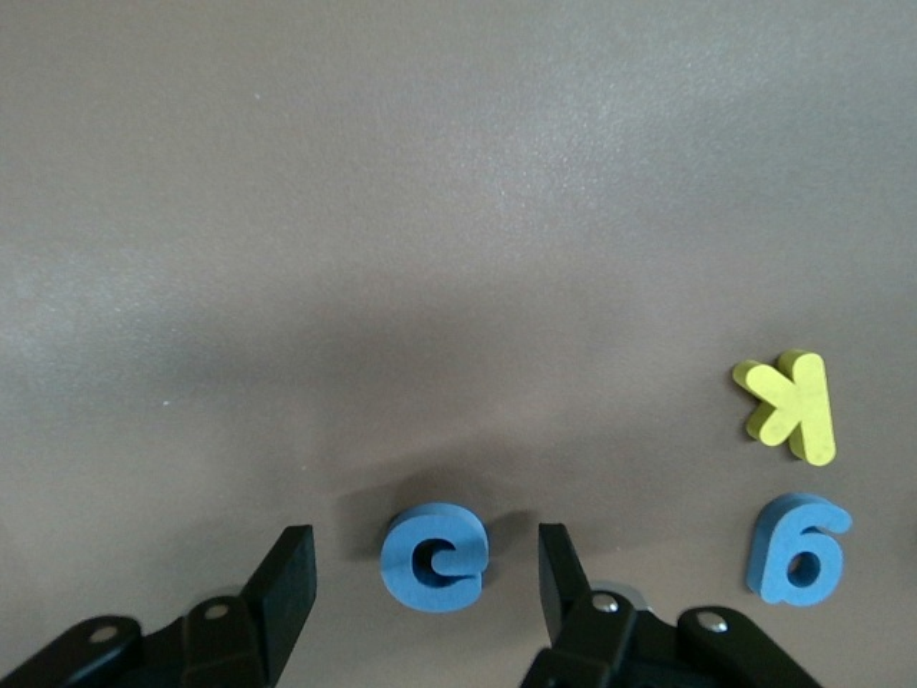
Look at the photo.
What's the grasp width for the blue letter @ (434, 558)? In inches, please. About 1.2 inches.
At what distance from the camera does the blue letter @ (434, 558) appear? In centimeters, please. Around 16.2 centimeters.
